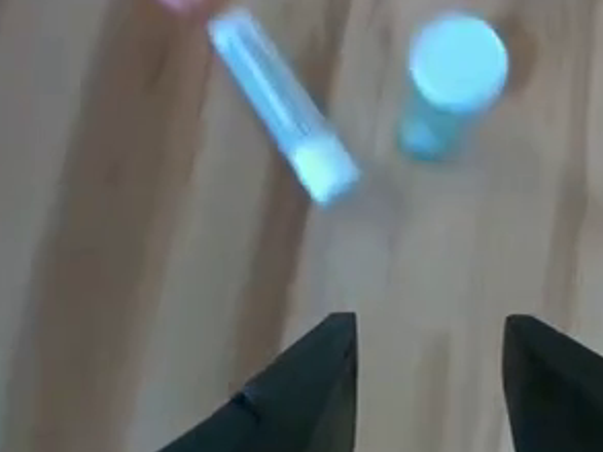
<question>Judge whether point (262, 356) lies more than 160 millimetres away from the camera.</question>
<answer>Yes.</answer>
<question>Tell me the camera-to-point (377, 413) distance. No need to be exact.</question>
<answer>Approx. 222 millimetres.</answer>
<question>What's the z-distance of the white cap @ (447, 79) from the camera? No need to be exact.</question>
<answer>Approx. 182 millimetres.</answer>
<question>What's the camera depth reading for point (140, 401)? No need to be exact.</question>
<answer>Approx. 226 millimetres.</answer>
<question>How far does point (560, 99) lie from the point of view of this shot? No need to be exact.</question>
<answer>Approx. 241 millimetres.</answer>
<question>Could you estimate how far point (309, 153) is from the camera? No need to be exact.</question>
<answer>Approx. 229 millimetres.</answer>
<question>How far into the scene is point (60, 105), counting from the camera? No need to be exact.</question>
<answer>Approx. 247 millimetres.</answer>
